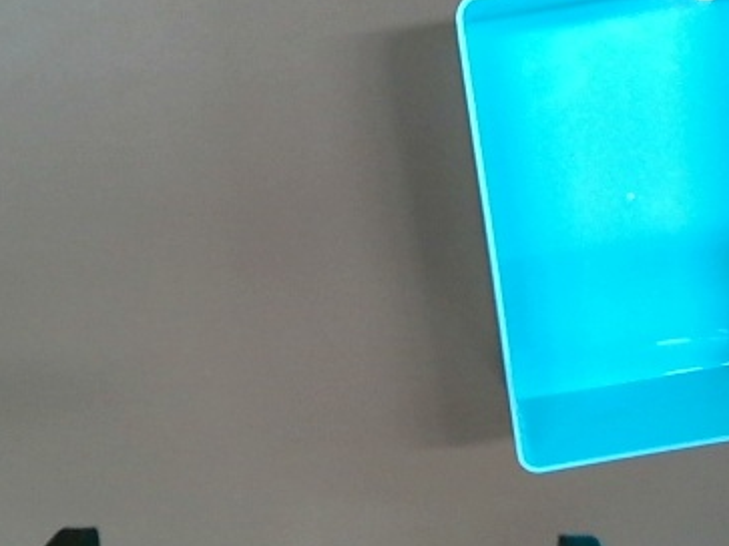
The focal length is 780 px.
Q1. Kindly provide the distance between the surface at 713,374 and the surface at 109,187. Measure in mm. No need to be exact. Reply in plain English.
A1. About 492 mm, straight-line.

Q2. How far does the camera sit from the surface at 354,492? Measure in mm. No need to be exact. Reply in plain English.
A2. I'd say 652 mm.

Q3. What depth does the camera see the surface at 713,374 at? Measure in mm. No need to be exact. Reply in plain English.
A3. Roughly 605 mm from the viewpoint.

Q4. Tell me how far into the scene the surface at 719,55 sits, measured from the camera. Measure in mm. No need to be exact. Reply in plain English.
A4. I'd say 561 mm.

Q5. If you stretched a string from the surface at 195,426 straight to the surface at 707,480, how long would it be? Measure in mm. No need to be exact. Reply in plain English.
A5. Estimated: 429 mm.

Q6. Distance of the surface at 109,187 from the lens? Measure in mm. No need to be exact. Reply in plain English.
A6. The surface at 109,187 sits about 598 mm away.

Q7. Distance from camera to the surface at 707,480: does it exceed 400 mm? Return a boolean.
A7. true

